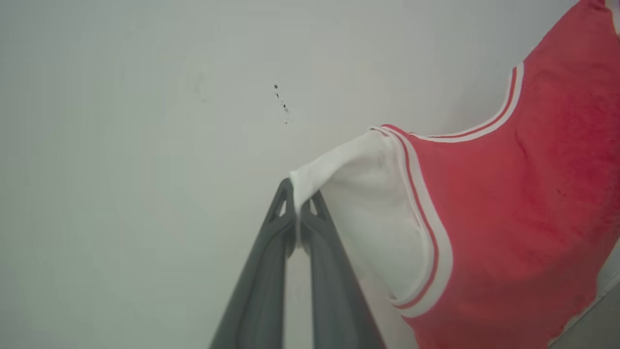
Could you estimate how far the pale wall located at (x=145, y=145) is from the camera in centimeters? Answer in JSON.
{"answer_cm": 31.8}
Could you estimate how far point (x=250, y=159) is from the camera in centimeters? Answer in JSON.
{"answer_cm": 35.1}
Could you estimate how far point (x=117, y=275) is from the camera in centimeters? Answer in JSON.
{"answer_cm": 29.0}
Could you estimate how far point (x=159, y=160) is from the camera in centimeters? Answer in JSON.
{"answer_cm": 32.2}
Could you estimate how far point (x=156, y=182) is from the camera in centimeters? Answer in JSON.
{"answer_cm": 31.6}
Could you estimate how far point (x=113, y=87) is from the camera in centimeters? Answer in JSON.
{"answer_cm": 30.6}
